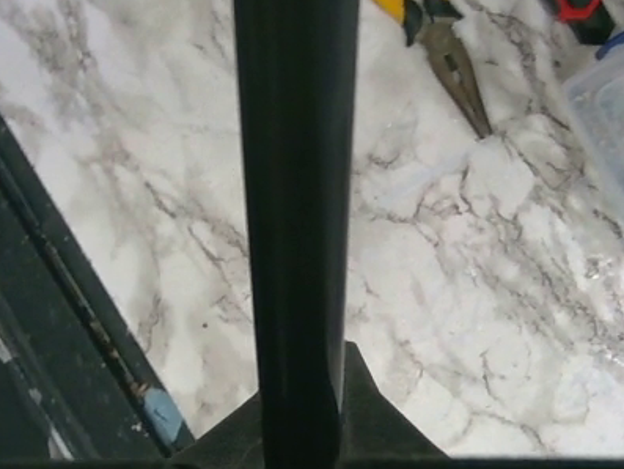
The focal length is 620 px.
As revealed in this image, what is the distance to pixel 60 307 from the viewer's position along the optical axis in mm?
440

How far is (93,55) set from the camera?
41.8 centimetres

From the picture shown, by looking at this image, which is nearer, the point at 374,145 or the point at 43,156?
the point at 374,145

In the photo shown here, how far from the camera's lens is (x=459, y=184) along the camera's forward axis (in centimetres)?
36.0

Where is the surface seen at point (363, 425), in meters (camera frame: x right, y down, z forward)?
(0.008, 0.028, 0.089)

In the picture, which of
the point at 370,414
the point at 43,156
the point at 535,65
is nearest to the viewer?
the point at 370,414

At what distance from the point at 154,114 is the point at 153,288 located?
0.374 feet

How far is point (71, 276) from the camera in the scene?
43.7cm

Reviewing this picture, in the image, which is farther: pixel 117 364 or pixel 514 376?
pixel 117 364

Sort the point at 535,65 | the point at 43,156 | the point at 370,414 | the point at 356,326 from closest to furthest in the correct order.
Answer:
the point at 370,414, the point at 535,65, the point at 356,326, the point at 43,156

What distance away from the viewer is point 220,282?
405 mm

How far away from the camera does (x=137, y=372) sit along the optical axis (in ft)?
1.412

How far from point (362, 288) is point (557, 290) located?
0.379 feet

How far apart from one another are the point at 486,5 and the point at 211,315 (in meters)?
0.252

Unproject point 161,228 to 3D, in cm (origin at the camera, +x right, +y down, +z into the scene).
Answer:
(-9.9, -0.3, 41.4)

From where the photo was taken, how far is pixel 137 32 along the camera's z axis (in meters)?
0.409

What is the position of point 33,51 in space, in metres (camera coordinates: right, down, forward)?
(-0.185, -0.122, 0.430)

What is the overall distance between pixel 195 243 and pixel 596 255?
24.7 cm

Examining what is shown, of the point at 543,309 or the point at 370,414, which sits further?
the point at 543,309

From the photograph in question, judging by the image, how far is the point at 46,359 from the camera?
44.4 cm

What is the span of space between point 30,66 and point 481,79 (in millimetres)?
297

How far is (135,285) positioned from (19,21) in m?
0.193

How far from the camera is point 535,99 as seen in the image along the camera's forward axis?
34.6 cm
